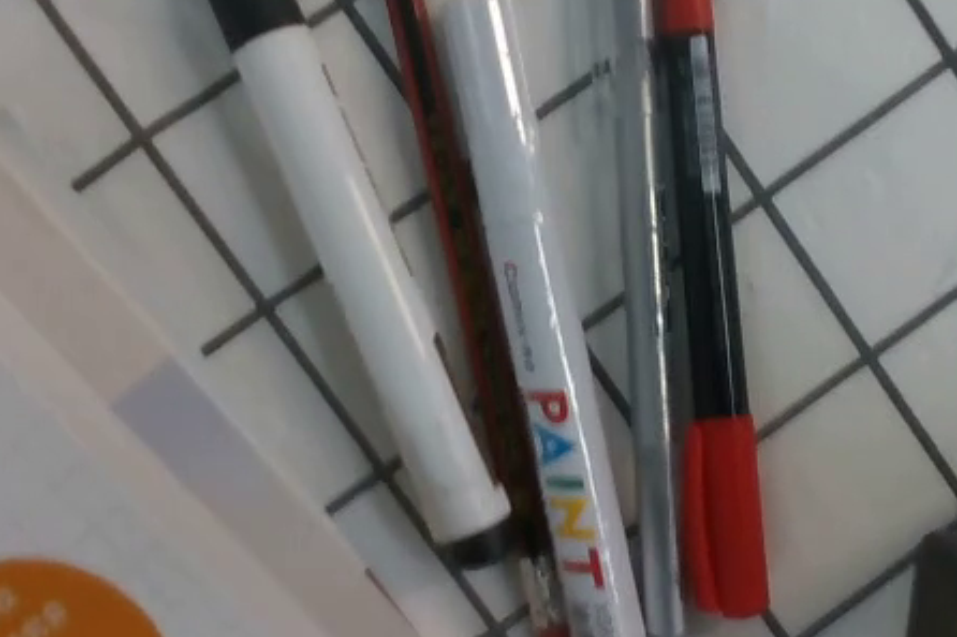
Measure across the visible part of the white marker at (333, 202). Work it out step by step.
Actual span: about 1.6 cm
Edges: (298, 217), (374, 186)
Span in pixels = sqrt((374 - 298)^2 + (217 - 186)^2) = 82 px
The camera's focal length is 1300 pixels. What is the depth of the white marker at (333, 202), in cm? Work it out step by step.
Distance from the camera = focal length * actual span / span in pixels = 1300 * 1.6 / 82 = 25.4 cm
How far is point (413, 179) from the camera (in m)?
0.260
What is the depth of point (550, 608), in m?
0.261
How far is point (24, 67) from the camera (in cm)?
25.4
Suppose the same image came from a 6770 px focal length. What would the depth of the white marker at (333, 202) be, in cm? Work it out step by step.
Distance from the camera = focal length * actual span / span in pixels = 6770 * 1.6 / 82 = 132.1 cm
